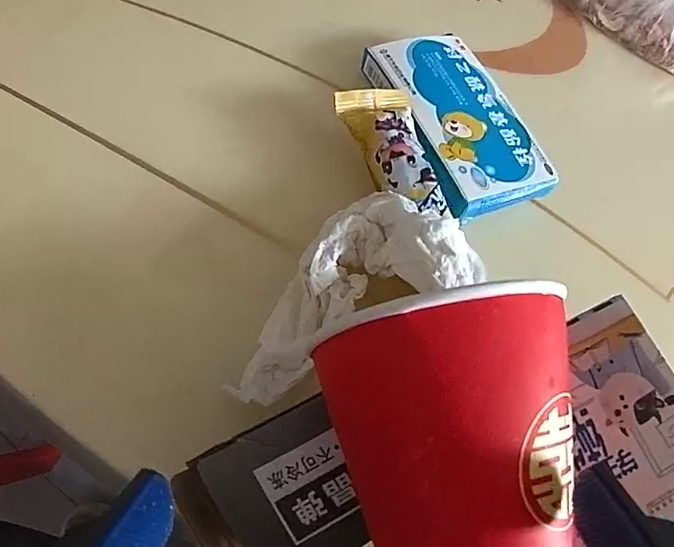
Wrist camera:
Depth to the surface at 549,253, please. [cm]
23.8 cm, roughly.
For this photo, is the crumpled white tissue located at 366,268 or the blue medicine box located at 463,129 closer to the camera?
Looks like the crumpled white tissue.
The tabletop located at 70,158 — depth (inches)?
About 8.7 in from the camera.
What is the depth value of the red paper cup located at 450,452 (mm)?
Close to 104 mm.
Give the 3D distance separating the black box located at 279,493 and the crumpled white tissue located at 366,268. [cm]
Approximately 9.3 cm.
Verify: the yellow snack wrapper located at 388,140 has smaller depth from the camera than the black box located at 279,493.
nope
